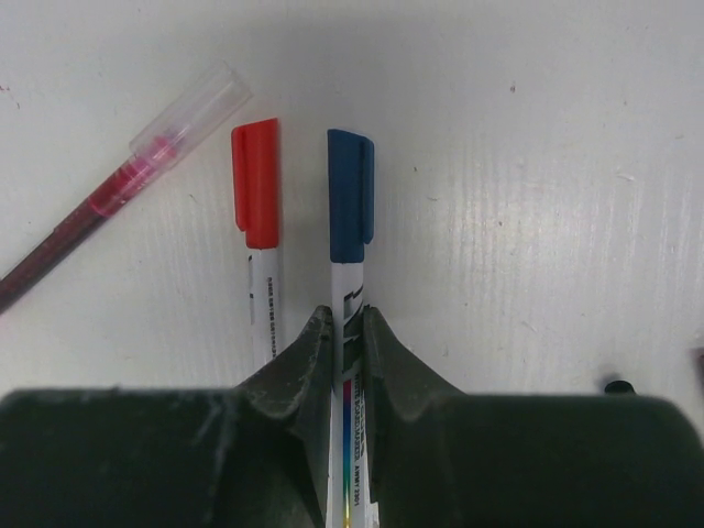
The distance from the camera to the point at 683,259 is 13.9 cm.
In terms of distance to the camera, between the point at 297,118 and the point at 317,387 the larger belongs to the point at 297,118.
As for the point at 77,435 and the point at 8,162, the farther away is the point at 8,162.
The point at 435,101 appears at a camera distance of 13.5 cm.
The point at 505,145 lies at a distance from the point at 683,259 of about 7.0 cm.
